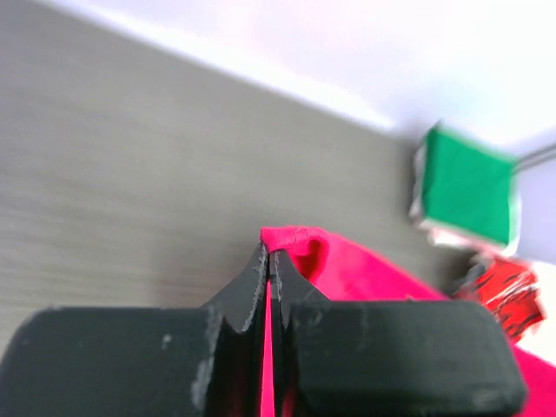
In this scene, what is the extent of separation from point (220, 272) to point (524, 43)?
58.7 cm

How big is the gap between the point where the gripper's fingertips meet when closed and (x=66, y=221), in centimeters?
36.8

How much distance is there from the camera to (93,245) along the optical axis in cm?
41.9

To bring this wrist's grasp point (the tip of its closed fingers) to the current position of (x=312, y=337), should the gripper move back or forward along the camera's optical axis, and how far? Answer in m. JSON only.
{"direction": "back", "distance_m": 0.115}

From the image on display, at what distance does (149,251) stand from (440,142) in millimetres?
572

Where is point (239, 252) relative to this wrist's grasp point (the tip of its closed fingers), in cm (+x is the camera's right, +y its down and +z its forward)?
(-5.4, 4.3, 35.1)

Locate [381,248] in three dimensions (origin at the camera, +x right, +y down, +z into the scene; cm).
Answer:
(18.8, 7.0, 62.2)

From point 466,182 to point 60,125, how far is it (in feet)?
2.271

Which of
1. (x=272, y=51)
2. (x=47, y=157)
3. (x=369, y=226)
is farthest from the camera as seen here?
(x=369, y=226)

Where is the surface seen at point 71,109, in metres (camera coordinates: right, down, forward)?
(-0.278, -0.135, 0.454)

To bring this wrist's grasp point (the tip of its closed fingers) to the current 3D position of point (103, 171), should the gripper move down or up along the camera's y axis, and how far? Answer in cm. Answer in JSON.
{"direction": "up", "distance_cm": 7.0}

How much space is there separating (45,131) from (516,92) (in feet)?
2.560

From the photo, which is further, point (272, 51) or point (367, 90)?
point (367, 90)

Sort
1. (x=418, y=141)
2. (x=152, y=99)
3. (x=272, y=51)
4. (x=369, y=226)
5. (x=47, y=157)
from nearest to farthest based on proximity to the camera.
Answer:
(x=47, y=157) < (x=152, y=99) < (x=272, y=51) < (x=369, y=226) < (x=418, y=141)

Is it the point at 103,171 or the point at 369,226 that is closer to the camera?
the point at 103,171

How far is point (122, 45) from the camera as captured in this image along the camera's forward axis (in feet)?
1.681

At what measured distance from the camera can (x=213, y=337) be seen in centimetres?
3.3

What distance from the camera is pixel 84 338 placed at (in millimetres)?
32

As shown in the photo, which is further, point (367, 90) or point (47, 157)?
point (367, 90)

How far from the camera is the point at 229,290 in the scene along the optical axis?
93 millimetres

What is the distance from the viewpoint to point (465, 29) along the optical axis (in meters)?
0.515

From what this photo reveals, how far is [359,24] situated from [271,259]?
51.2cm

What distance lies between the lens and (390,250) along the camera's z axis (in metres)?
0.630

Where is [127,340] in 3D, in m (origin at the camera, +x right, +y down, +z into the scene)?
(-0.014, 0.012, 0.032)

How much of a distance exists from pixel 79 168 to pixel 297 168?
12.94 inches

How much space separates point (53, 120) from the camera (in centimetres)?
44.0

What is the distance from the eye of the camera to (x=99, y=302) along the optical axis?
404 mm
